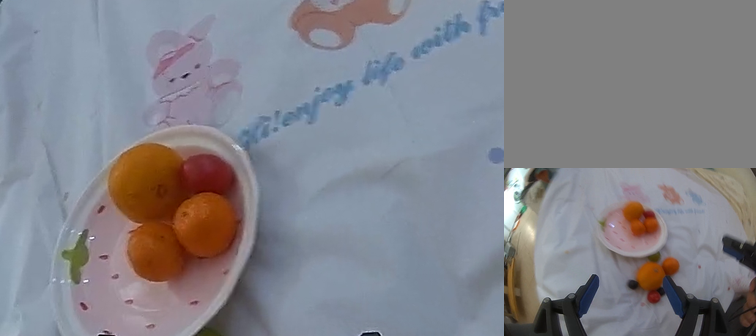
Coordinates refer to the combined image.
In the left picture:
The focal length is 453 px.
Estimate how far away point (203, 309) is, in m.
0.300
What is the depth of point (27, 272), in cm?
40.4
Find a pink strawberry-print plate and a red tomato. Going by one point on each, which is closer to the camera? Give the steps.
Pink strawberry-print plate: at (111, 305), depth: about 34.9 cm
Red tomato: at (209, 175), depth: about 31.7 cm
Compare the depths: 31.7 < 34.9
Closer to the camera: red tomato
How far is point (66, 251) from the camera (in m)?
0.377
